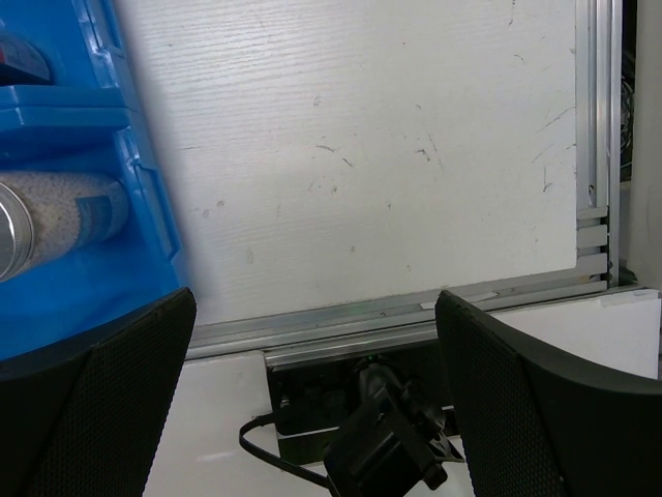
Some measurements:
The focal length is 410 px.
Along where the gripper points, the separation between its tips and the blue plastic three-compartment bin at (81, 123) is 138 mm.
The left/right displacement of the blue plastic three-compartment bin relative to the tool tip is 150 mm left.
